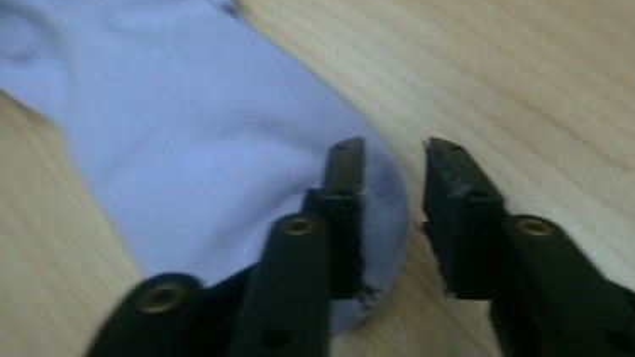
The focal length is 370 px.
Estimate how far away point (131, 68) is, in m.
0.122
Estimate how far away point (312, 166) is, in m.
0.105
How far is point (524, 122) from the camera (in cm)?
13.8
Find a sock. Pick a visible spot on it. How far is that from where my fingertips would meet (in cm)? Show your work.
Where the fingertips would meet: pixel (387, 175), depth ~ 11.2 cm
Sock: pixel (200, 124), depth ~ 11.1 cm
Forward = object depth - fingertip depth = 11.1 - 11.2 = -0.1 cm
Right of the fingertips ~ -5.7 cm
Down from the fingertips ~ -1.5 cm
Distance = sqrt(forward**2 + right**2 + down**2) = sqrt((-0.1)**2 + (-5.7)**2 + (-1.5)**2) = 5.9 cm
